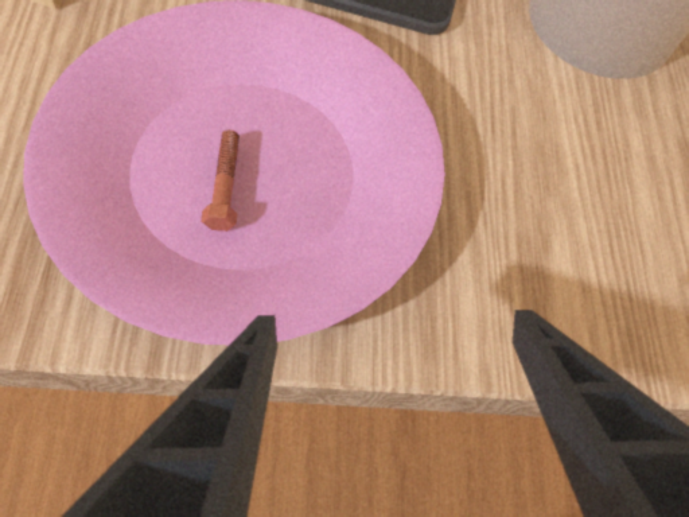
For this image, determine the depth of the bolt at (224, 186).
(A) 50.1 cm (B) 7.1 cm (C) 13.6 cm (D) 26.1 cm
Answer: D
Quick one: depth of the plate at (296, 175)?
(A) 16.2 cm (B) 48.0 cm (C) 27.9 cm (D) 9.4 cm
Answer: C
Give the 3D distance separating the bolt at (224, 186) and the plate at (296, 175).
(A) 11.3 cm (B) 7.6 cm (C) 5.1 cm (D) 3.5 cm
Answer: D
Measure the spot at pixel (194, 78) to the spot at pixel (475, 286), straight line.
(A) 16.0 cm (B) 32.2 cm
Answer: A
How far do you reckon the spot at pixel (302, 224) is from the spot at pixel (187, 119)?
(A) 2.2 cm (B) 7.4 cm (C) 4.0 cm
Answer: B
In this picture, how far from the camera is the spot at pixel (187, 119)?
(A) 16.4 cm (B) 28.6 cm
Answer: B
